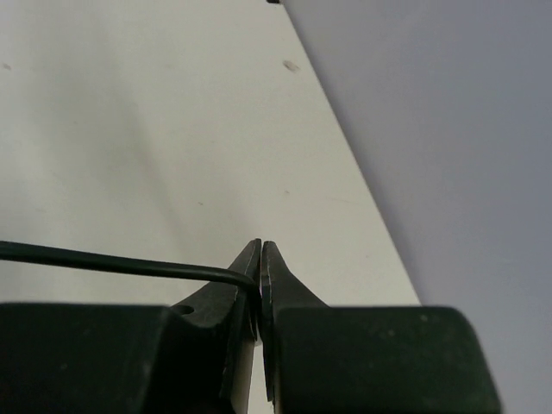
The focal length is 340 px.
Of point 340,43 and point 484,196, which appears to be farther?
point 340,43

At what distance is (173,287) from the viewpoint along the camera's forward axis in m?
0.42

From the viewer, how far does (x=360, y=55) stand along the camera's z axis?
1.917ft

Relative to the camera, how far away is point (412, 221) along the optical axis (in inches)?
22.53

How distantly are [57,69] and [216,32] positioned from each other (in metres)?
0.27

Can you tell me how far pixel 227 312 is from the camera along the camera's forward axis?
75 mm

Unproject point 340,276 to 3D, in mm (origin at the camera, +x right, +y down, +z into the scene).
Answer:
(100, 100, 528)

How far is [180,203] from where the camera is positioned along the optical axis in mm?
464

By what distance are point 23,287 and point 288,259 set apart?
323 millimetres

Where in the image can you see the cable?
(112, 262)

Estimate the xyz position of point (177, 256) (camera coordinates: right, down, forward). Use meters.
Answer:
(-0.129, 0.058, 0.438)

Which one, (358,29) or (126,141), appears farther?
(358,29)

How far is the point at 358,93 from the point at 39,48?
1.629 ft

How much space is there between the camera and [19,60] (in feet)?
1.44

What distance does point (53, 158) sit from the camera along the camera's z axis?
0.42 meters

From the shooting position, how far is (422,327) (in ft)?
0.11

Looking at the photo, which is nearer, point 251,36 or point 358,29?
point 358,29

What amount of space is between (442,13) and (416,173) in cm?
22.8
